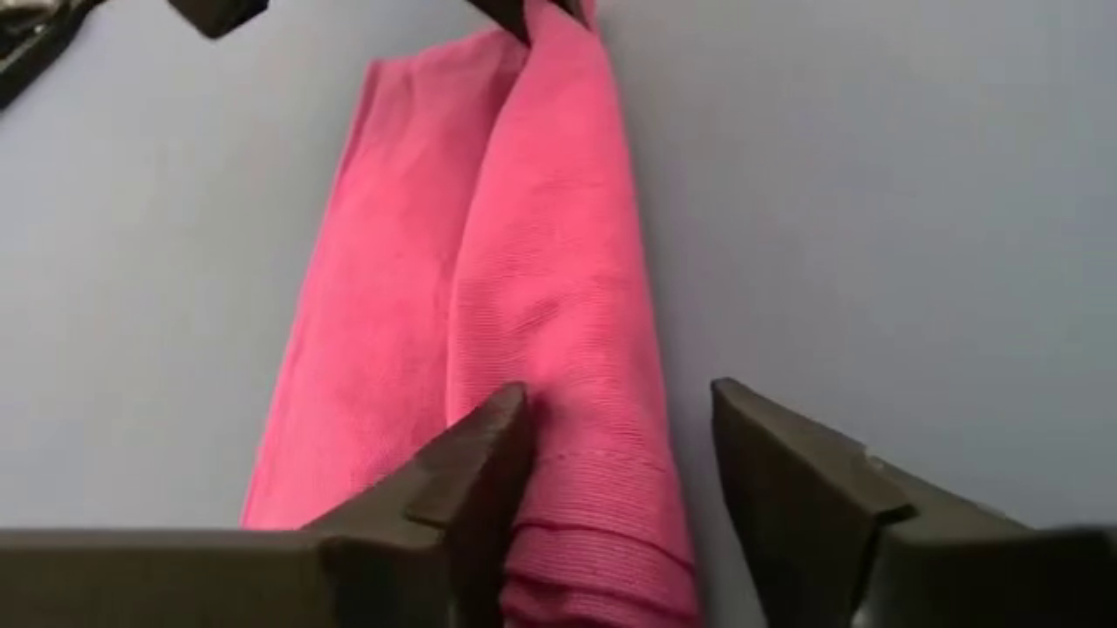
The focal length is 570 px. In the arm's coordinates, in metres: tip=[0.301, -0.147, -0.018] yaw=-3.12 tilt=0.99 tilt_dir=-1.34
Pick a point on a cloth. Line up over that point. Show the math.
Cloth: pixel (475, 288)
Where the gripper would land: (615, 418)
Error right in the image ~ -0.028 m
Error up in the image ~ 0.033 m
Image right, in the arm's axes = (cos(yaw), sin(yaw)) = (cos(-3.12), sin(-3.12)) = (-1.000, -0.022)
Image up, in the arm's axes = (-sin(yaw), cos(yaw)) = (0.022, -1.000)
Move = error right * image right + error up * image up = -0.028 * (-1.000, -0.022) + 0.033 * (0.022, -1.000) = (0.029, -0.032) m
Target = tip + move = (0.301, -0.147) + (0.029, -0.032) = (0.330, -0.179) m
Distance to move = sqrt(0.029**2 + (-0.032)**2) = 0.043 m
Lined up before the move (within 0.02 m)? 0.043 >= 0.02, so no
